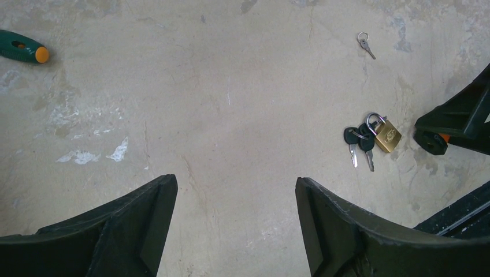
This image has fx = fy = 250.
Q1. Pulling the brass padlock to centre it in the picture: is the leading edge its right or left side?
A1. Left

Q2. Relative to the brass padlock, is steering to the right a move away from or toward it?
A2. Toward

